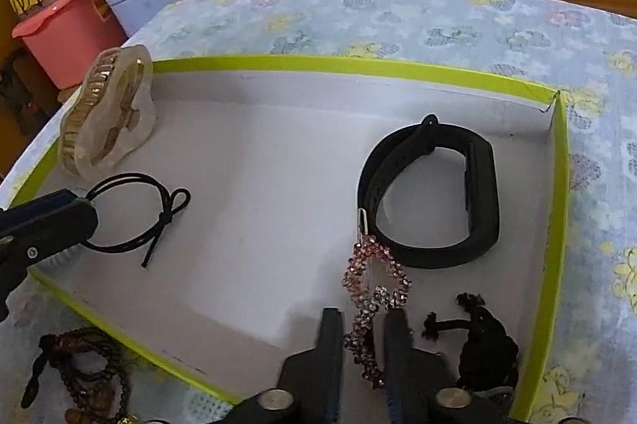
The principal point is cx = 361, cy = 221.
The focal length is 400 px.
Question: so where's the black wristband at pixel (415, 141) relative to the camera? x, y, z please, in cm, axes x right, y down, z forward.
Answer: [2.2, -3.3, 16.3]

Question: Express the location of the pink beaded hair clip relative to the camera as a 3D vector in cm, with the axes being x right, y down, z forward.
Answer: [0.2, 1.0, 13.5]

